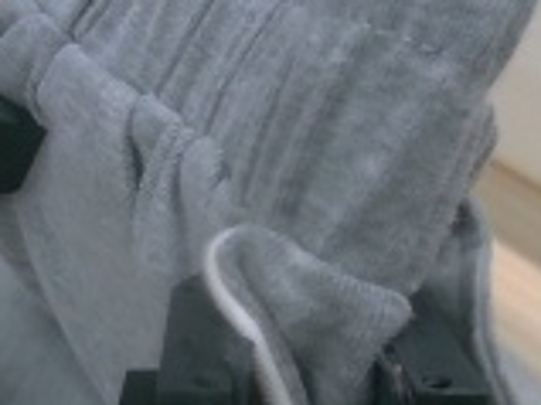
Which sits in front relative to the camera, pixel (328, 107) or pixel (62, 56)?
Answer: pixel (328, 107)
Which is farther out, pixel (386, 209) or pixel (137, 131)?
Answer: pixel (137, 131)
which is nearer, pixel (18, 372) or pixel (188, 137)
Answer: pixel (188, 137)
Looking at this photo, what's the depth of pixel (277, 83)? Measure in inches. Just the number.
Answer: 3.9
I'm wondering how far pixel (188, 137) is from pixel (277, 83). Measure in inches. Just the number.
Answer: 0.7
If you stretched a string from pixel (137, 131) straight to pixel (62, 56), how long would it be? Measure in inches. Just the number.
Answer: 1.2
